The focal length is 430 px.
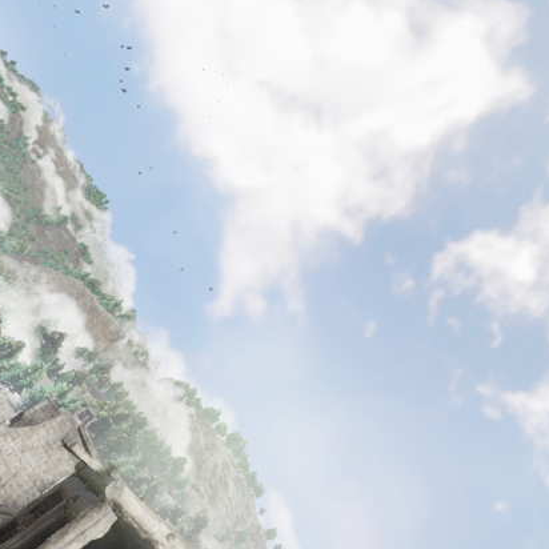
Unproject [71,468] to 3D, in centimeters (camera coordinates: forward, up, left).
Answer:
(3260, -1531, 1591)

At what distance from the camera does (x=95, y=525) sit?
672cm

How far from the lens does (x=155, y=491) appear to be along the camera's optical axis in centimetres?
7549

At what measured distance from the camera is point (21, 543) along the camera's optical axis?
311 inches

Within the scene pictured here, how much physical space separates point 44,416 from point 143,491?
149 feet

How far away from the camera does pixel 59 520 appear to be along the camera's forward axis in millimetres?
8302

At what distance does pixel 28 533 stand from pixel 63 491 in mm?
1455

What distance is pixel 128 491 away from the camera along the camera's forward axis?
7.19 m

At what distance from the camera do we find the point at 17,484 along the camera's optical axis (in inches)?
1206

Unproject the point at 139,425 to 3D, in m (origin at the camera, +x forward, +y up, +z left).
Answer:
(76.87, -28.13, 24.90)

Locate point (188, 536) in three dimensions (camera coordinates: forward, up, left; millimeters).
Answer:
(61971, -39562, 12985)

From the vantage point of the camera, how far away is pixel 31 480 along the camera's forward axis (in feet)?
102

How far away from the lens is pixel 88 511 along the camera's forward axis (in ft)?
22.5

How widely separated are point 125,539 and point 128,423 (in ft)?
242

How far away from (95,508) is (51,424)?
3082 centimetres

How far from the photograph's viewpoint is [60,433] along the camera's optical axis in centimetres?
3299
